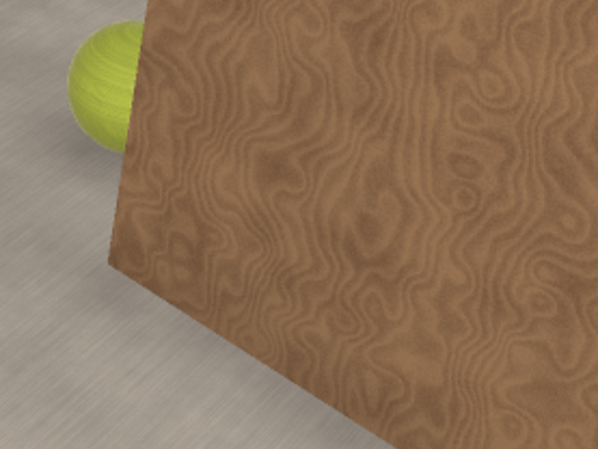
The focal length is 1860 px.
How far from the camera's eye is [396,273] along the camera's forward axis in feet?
2.272

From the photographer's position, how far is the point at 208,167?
0.735 m

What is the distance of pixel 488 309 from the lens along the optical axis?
671 mm

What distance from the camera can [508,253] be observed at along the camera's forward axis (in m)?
0.657

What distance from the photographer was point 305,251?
2.354ft

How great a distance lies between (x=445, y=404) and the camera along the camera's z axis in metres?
0.700

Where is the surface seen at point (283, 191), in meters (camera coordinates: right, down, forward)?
(-0.006, -0.013, 0.714)

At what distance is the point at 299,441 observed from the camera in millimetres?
716

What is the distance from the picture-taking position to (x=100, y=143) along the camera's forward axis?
33.56 inches

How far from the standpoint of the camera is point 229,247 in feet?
2.436
